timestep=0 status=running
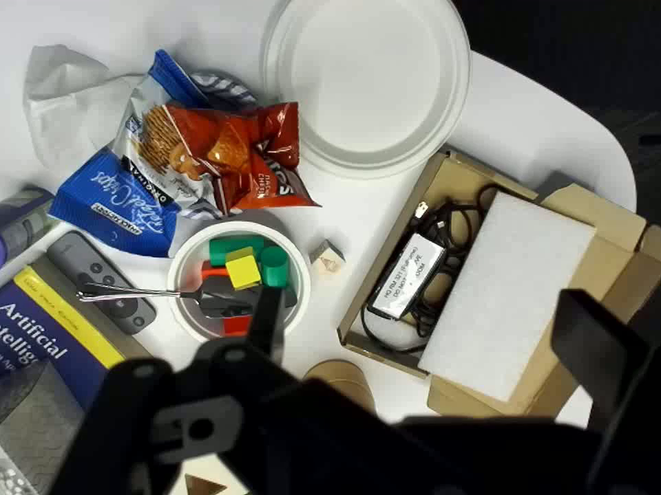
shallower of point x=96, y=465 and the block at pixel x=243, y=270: point x=96, y=465
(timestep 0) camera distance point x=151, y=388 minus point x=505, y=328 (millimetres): -497
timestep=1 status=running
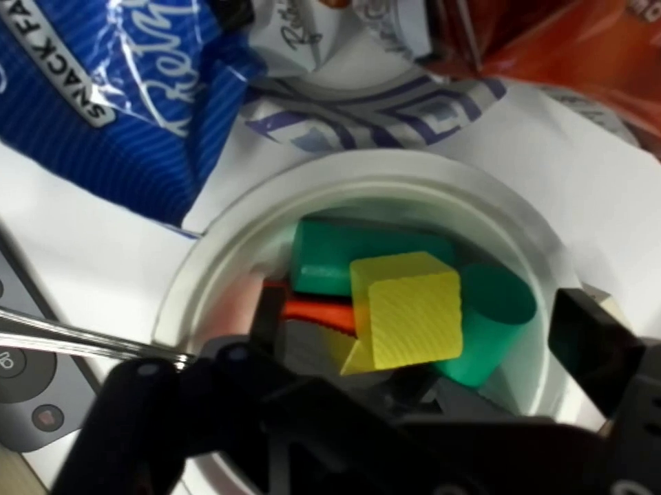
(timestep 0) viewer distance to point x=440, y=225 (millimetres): 592
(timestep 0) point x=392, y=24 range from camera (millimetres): 535
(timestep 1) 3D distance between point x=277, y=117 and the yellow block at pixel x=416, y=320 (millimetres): 83
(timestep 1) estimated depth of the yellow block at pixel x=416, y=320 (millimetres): 162
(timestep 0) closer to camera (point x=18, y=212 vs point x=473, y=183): point x=18, y=212
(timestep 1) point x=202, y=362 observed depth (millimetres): 119
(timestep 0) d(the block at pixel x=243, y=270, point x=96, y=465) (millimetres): 454
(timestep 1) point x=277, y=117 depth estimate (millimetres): 175
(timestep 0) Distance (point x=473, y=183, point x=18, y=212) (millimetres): 482
